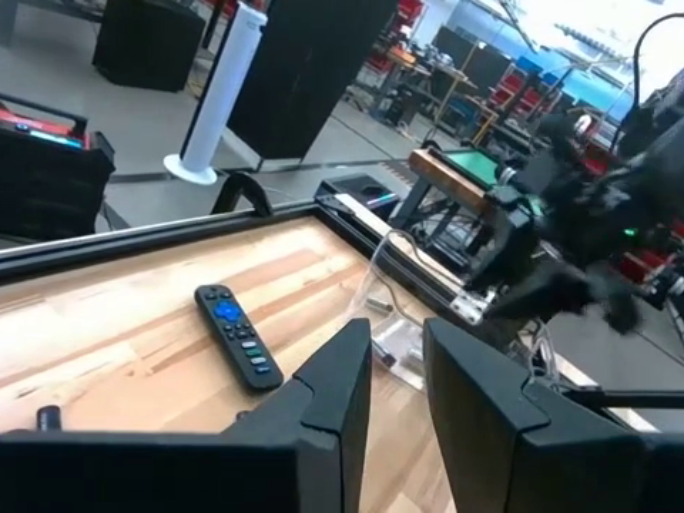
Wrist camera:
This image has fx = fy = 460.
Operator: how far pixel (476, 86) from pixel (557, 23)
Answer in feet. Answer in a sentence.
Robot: The direct distance between pixel (476, 86) and pixel (557, 23) works out to 3.1 feet.
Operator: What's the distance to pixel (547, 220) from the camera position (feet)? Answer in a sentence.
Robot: From the lens, pixel (547, 220) is about 1.3 feet away.
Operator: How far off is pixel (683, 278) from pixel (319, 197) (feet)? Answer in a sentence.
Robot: As the crow flies, pixel (319, 197) to pixel (683, 278) is 4.3 feet.
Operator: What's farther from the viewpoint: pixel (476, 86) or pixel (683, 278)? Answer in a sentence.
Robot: In this photo, of pixel (476, 86) and pixel (683, 278), the more distant one is pixel (476, 86).
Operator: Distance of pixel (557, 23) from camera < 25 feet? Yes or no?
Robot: Yes
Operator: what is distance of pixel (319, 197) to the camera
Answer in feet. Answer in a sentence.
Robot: The estimated depth of pixel (319, 197) from the camera is 2.8 feet.
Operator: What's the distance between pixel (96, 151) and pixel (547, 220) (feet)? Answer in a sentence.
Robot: The distance of pixel (96, 151) from pixel (547, 220) is about 5.1 feet.
